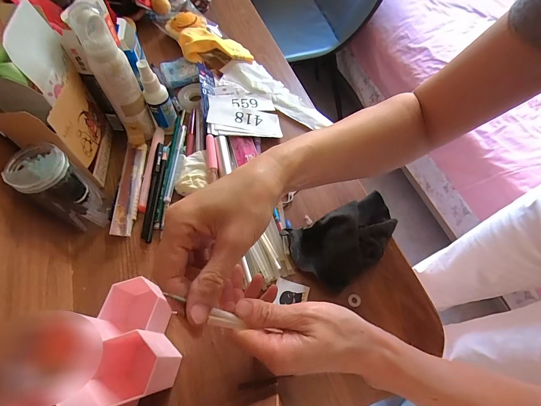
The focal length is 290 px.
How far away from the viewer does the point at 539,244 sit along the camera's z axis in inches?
19.40

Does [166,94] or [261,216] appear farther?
[166,94]

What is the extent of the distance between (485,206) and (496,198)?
51 mm

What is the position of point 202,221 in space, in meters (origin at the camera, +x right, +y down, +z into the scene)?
(-0.047, 0.013, 0.197)

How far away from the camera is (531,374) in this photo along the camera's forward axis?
47.4 centimetres

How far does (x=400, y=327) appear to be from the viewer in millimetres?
319

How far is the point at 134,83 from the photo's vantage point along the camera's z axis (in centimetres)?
37.9

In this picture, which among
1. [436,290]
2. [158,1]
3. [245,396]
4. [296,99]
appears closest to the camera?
[245,396]

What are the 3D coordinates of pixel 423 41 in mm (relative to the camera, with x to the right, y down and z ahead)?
(587, -620, 1095)

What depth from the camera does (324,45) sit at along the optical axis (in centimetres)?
123.6

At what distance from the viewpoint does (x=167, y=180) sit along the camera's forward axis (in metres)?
0.41

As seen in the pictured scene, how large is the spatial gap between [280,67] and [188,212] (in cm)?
45.0

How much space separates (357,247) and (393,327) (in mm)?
94

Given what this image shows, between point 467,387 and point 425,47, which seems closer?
point 467,387

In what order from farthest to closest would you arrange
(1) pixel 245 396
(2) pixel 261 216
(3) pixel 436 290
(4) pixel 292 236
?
1. (3) pixel 436 290
2. (4) pixel 292 236
3. (1) pixel 245 396
4. (2) pixel 261 216

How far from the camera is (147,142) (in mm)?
475

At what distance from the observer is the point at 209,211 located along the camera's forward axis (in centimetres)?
19.7

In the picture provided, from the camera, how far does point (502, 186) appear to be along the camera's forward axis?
2.698 ft

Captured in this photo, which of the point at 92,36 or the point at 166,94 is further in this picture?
the point at 166,94

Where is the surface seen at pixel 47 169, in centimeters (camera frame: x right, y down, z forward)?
(-23.6, -3.6, 30.3)

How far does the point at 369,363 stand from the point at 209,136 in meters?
0.34

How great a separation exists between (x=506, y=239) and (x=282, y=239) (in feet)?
1.52

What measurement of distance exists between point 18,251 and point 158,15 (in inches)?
22.91
